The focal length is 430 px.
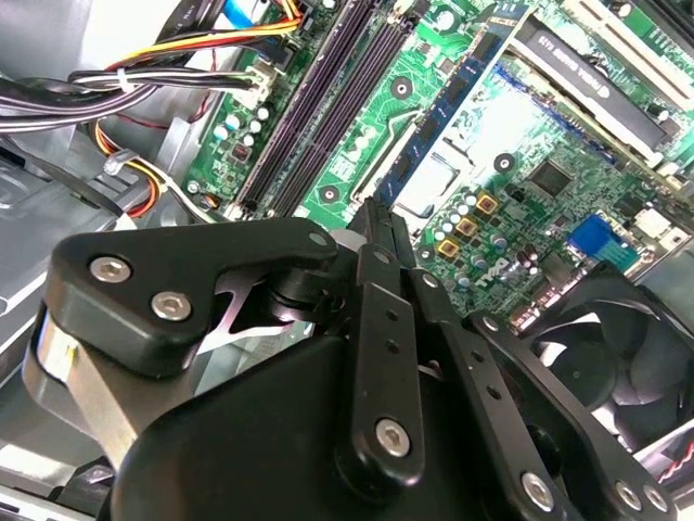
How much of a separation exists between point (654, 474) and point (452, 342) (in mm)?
132

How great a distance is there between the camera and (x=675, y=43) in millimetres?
214

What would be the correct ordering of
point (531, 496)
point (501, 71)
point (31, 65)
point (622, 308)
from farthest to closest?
point (31, 65) > point (501, 71) > point (622, 308) > point (531, 496)

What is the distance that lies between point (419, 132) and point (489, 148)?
8.0 centimetres

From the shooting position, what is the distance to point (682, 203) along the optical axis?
18.7 centimetres

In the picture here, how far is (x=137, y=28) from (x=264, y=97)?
89mm

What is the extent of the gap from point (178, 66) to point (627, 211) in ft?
0.84

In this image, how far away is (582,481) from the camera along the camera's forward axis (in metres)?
0.08

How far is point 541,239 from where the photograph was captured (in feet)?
0.91

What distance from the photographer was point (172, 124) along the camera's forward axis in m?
0.26

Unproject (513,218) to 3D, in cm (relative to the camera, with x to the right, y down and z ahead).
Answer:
(10.6, -2.5, 27.0)

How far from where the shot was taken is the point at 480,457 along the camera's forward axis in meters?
0.07

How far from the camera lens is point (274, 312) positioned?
4.30 inches

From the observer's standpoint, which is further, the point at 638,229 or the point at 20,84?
the point at 638,229

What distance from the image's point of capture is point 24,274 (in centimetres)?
16.2

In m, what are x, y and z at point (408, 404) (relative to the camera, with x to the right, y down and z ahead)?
(0.010, 0.024, 0.070)

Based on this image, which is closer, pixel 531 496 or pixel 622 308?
pixel 531 496

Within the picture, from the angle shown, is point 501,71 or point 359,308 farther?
point 501,71

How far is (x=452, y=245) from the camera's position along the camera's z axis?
275mm

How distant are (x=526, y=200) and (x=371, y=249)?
17.6 centimetres

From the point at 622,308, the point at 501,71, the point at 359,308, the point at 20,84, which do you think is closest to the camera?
the point at 359,308

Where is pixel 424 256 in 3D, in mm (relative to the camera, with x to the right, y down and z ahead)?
(52, -1, 286)

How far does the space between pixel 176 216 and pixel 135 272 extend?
0.23 m
